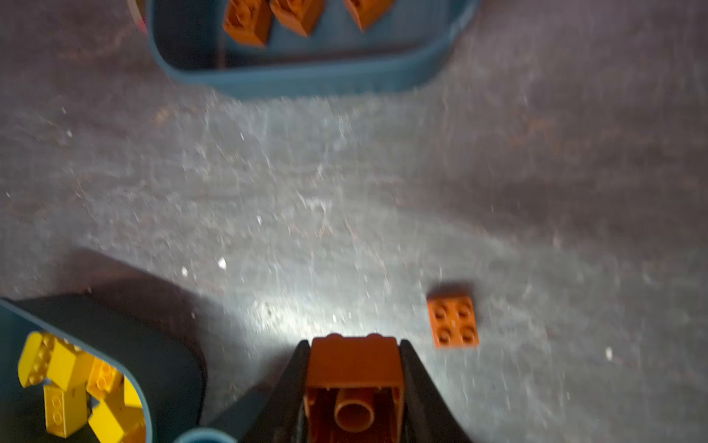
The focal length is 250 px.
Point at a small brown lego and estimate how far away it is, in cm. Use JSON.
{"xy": [249, 16], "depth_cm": 21.9}
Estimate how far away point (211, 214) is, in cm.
25.6
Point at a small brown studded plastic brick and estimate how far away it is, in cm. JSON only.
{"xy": [451, 311], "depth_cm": 18.2}
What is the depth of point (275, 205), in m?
0.239
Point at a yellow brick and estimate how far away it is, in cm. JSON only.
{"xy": [65, 405], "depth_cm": 26.6}
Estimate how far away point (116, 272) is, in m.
0.287
